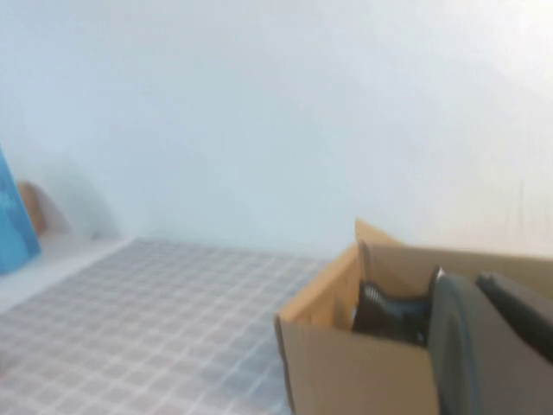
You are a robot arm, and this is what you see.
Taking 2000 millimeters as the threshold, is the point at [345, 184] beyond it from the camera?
no

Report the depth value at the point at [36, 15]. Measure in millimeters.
about 1099 millimeters

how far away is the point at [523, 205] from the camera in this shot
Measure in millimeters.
about 752 millimeters

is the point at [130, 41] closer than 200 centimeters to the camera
yes

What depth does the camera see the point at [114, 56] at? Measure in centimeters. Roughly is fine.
about 104 centimeters

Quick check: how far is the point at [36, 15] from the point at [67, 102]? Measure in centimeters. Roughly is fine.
about 19 centimeters

